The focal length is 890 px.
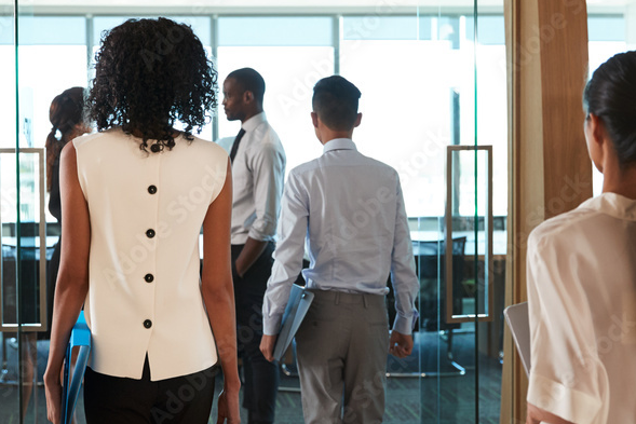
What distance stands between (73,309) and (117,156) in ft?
1.20

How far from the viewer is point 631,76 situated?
4.83 feet

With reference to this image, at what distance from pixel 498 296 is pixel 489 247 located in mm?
186

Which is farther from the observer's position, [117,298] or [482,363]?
[482,363]

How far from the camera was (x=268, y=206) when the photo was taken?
4256 mm

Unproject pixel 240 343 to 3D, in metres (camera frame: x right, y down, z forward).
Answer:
(-0.40, 0.69, 4.60)

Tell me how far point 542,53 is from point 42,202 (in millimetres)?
1842

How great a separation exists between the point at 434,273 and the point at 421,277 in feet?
3.93

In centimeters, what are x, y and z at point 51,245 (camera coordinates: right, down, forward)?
(-107, 13, 351)

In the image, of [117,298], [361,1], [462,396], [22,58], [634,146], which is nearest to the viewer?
[634,146]

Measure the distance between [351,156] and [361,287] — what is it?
1.50 ft

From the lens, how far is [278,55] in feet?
31.0

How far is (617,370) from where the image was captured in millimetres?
1475

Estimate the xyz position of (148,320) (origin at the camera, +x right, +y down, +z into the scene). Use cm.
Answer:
(-38, 25, 199)

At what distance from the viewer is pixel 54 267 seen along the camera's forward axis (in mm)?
3567

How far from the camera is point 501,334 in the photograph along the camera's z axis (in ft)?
10.6

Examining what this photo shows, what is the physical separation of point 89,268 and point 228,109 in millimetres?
2443

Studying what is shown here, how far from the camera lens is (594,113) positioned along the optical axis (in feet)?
5.05

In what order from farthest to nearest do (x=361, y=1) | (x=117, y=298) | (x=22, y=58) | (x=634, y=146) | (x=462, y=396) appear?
(x=361, y=1), (x=462, y=396), (x=22, y=58), (x=117, y=298), (x=634, y=146)

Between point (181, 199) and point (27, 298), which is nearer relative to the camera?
point (181, 199)

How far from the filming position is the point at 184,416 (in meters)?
2.01

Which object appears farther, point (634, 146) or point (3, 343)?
point (3, 343)

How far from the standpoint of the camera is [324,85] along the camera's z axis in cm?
322
